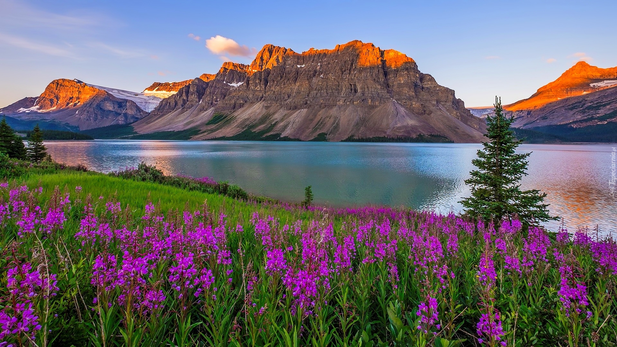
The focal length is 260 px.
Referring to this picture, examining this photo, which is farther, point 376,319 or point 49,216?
point 49,216

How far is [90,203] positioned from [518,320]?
9.80m

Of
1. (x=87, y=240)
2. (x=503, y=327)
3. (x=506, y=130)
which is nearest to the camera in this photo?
(x=503, y=327)

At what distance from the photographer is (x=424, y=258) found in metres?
4.08

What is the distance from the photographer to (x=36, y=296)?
190 cm

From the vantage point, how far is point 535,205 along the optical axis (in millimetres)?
12203

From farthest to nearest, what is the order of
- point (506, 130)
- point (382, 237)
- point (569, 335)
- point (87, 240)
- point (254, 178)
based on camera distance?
point (254, 178), point (506, 130), point (382, 237), point (87, 240), point (569, 335)

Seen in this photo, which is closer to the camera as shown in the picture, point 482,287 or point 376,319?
point 482,287

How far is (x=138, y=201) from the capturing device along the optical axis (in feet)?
31.9

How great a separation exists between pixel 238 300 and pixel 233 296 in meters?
0.16

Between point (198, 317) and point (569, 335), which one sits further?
point (198, 317)

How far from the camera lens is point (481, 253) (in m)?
5.16

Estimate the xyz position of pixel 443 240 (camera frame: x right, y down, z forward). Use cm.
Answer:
(389, 194, 743)

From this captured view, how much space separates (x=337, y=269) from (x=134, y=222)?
5.19m

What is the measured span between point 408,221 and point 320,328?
12.0 m

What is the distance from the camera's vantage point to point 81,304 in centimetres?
311

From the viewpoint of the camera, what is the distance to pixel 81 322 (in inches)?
96.4

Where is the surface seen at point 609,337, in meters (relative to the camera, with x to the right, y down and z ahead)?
(3.48, 1.89, 2.98)

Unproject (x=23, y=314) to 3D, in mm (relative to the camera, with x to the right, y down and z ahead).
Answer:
(-1861, 920, 1687)

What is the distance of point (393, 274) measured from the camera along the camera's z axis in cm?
403

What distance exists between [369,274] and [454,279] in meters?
1.26

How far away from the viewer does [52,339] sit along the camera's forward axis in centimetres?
234

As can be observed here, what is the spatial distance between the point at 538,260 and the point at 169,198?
12745 millimetres
